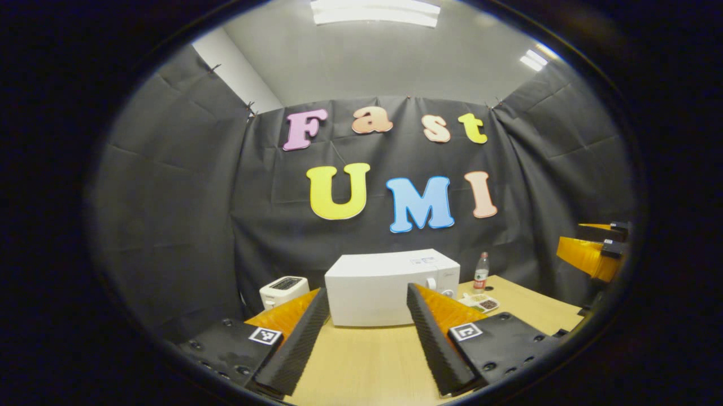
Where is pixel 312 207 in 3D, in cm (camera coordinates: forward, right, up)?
(93.2, -27.1, -0.9)

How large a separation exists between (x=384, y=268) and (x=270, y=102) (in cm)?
297.8

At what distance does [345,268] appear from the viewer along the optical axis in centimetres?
59.9

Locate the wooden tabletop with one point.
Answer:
[367,361]

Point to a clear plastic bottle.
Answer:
(481, 272)

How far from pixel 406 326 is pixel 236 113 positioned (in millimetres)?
1753

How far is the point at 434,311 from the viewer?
0.088 m

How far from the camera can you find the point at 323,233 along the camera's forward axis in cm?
91.3

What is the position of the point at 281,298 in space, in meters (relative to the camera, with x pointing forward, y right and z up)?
(0.512, -0.286, -0.366)

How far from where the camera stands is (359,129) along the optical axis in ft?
3.419

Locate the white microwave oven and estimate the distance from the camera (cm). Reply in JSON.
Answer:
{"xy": [390, 287], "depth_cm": 50.4}

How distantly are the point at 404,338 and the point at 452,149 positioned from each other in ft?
3.755

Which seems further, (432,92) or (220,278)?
(432,92)

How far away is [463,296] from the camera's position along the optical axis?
2.099 feet

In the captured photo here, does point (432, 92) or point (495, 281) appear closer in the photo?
point (495, 281)

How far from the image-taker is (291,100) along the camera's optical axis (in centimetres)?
236.8

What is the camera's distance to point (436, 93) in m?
1.996

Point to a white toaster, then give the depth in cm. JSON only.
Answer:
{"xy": [283, 290], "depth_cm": 56.5}

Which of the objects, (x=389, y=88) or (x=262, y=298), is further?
(x=389, y=88)

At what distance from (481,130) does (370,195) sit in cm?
101.9

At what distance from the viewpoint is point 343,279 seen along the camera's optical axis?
0.515 meters
